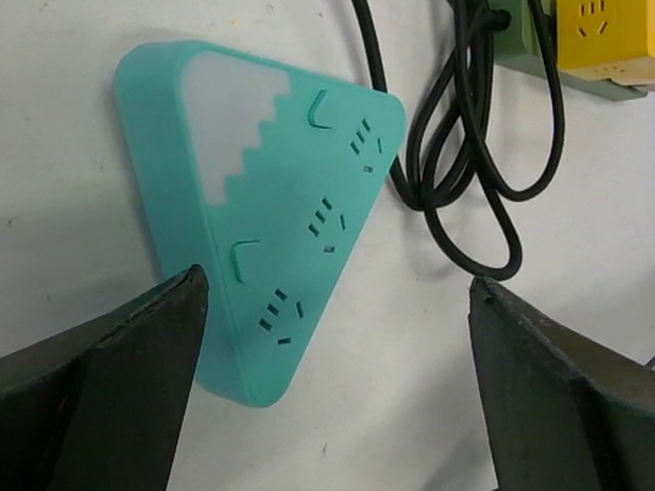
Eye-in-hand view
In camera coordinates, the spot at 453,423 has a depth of 35.7 centimeters.
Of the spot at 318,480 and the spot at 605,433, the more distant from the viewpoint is the spot at 318,480.
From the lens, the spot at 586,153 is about 48.4 centimeters away.
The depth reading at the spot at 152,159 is 18.3 centimeters.
